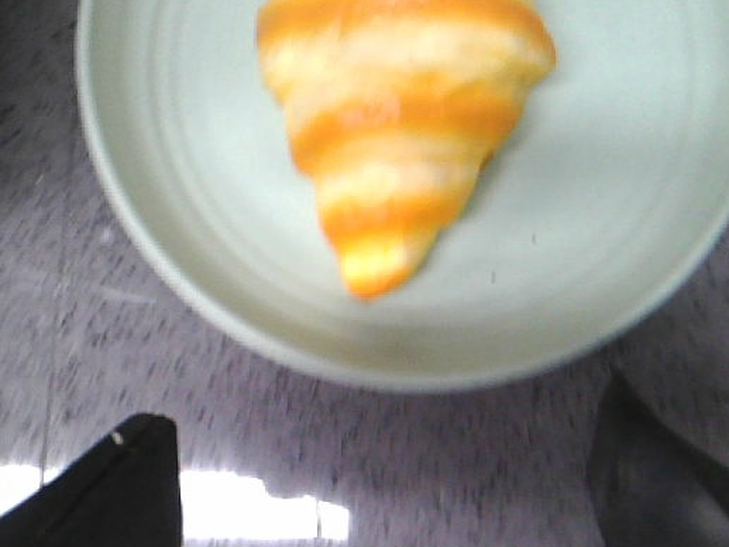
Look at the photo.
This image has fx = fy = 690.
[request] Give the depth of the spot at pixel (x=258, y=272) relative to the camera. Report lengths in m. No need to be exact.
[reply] 0.21
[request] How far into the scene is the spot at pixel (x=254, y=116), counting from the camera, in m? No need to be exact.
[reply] 0.22
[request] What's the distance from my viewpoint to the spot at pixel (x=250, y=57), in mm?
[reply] 226
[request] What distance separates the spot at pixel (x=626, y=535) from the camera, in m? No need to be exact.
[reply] 0.10
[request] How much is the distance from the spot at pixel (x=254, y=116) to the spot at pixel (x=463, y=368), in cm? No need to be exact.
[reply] 10
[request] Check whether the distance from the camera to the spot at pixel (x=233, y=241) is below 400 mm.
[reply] yes
